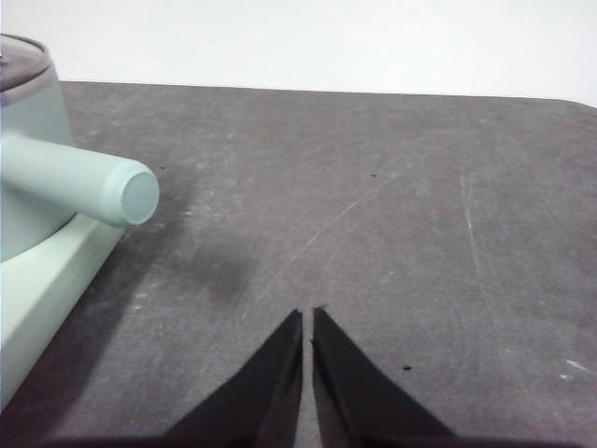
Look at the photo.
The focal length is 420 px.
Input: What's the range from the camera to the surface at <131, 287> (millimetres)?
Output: Roughly 296 millimetres from the viewpoint.
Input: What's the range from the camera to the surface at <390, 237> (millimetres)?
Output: Roughly 358 millimetres from the viewpoint.
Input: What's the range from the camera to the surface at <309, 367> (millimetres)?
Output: Roughly 247 millimetres from the viewpoint.
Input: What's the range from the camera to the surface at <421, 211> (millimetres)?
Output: Roughly 394 millimetres from the viewpoint.
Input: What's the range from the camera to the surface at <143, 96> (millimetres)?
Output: Roughly 631 millimetres from the viewpoint.
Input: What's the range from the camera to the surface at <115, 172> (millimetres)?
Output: Roughly 182 millimetres from the viewpoint.
